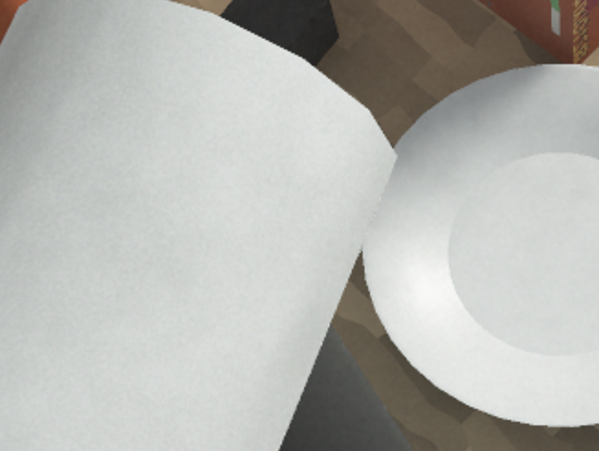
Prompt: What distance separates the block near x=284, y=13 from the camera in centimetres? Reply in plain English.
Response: I'd say 101.3 cm.

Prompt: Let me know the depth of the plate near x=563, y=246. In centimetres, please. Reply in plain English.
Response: Close to 98.4 cm.

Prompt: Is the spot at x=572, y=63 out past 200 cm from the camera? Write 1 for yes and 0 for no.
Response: 0

